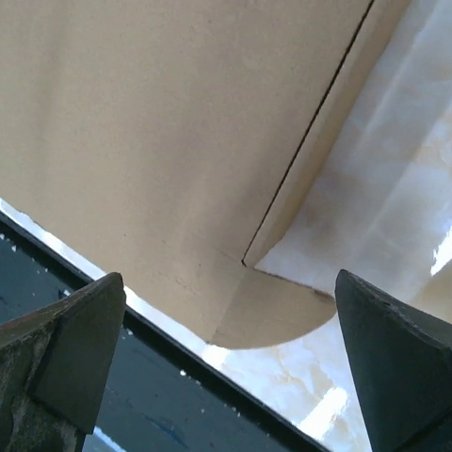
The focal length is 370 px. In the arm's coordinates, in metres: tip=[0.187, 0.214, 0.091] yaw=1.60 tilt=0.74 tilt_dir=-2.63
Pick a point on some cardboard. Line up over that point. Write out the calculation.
Cardboard: at (142, 126)
Spot straight below the gripper: (249, 263)
Offset right in the image ≈ -0.052 m
Offset up in the image ≈ 0.061 m
Image right, in the arm's axes = (cos(yaw), sin(yaw)) = (cos(1.60), sin(1.60)) = (-0.029, 1.000)
Image up, in the arm's axes = (-sin(yaw), cos(yaw)) = (-1.000, -0.029)
Move = offset right × image right + offset up × image up = -0.052 × (-0.029, 1.000) + 0.061 × (-1.000, -0.029) = (-0.059, -0.054) m
Target = tip + move = (0.187, 0.214) + (-0.059, -0.054) = (0.128, 0.160) m
Distance to move = √((-0.059)² + (-0.054)²) = 0.080 m
Lined up before the move (within 0.02 m)? 0.080 ≥ 0.02, so no
